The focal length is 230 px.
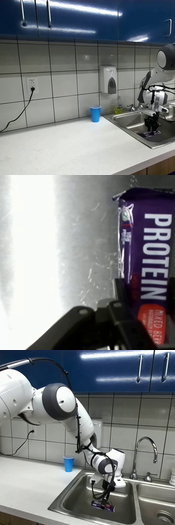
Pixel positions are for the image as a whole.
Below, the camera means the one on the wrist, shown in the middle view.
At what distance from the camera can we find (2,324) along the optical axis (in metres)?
0.230

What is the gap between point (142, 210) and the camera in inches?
5.38

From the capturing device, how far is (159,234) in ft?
0.454

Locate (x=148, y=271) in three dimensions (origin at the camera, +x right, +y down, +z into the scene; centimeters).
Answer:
(3.8, 0.6, 14.4)

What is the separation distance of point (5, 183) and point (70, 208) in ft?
0.194

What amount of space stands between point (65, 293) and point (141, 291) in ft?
0.309

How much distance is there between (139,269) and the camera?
0.145 m

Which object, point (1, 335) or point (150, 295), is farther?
point (1, 335)

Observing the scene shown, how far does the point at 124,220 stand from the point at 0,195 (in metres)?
0.122

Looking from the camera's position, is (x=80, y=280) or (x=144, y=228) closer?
(x=144, y=228)

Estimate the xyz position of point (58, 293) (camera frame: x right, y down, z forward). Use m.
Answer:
(-0.027, 0.029, 0.223)

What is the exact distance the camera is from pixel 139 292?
0.485 ft

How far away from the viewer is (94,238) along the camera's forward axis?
0.697ft

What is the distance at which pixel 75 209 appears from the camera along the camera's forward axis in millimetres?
209

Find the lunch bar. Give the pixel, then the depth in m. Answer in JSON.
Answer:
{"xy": [156, 238], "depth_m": 0.139}

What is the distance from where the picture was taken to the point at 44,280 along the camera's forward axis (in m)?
0.221

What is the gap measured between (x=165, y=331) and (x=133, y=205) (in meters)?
0.084

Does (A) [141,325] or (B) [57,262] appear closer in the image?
(A) [141,325]
